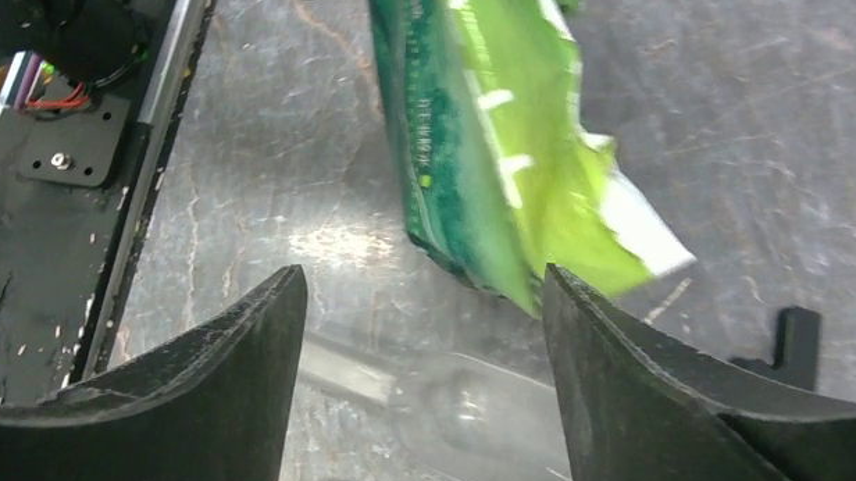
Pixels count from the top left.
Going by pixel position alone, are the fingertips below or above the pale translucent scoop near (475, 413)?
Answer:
The fingertips appear above the pale translucent scoop near (475, 413) in the frame.
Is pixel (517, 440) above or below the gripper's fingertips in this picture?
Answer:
Pixel (517, 440) appears below the gripper's fingertips in the picture.
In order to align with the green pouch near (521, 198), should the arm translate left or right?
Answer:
Pretty sure it's right.
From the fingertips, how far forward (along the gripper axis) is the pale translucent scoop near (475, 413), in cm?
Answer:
3.9 centimetres along the approach axis.
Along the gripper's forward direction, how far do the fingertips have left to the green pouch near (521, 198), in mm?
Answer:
Around 21 millimetres forward.
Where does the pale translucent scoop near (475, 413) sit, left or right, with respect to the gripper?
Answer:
The answer is right.
